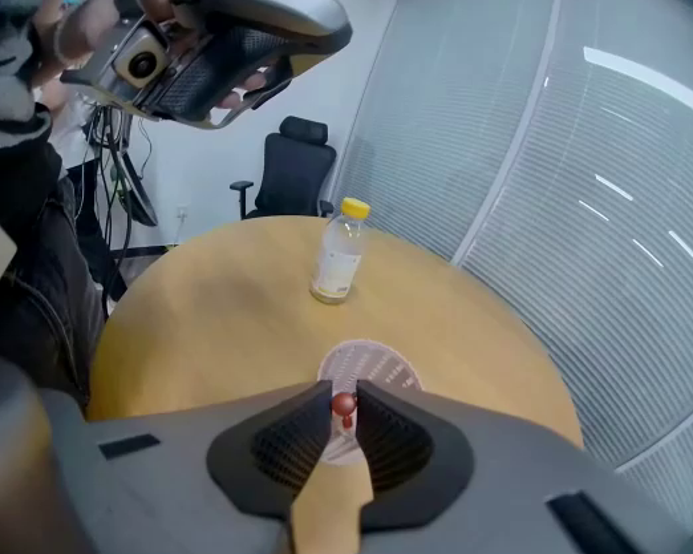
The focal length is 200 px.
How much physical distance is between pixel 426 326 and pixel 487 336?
18.9 cm

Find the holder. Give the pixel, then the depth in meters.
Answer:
(373,366), 0.180 meters

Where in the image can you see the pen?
(343,405)

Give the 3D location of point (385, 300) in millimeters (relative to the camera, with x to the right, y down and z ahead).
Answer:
(82, 50, 412)

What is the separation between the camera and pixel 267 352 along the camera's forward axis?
237 mm

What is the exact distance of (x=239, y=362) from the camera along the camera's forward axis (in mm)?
214

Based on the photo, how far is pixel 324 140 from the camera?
127.1cm

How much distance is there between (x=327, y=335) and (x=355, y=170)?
4.278 feet

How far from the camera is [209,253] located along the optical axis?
351 mm

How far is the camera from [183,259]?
1.015 ft

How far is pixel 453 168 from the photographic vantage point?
29.93 inches

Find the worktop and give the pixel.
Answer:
[235,296]

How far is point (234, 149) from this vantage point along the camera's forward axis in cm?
116.8

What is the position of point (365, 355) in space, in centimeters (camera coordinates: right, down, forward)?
(1.8, 7.2, 17.7)

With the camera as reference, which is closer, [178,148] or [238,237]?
[238,237]

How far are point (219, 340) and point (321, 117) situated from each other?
1.67 m

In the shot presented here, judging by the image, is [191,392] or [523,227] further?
[523,227]

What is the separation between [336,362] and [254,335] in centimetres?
14.2

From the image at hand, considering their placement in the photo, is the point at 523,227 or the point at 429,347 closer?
the point at 429,347

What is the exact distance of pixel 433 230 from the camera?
2.904 feet
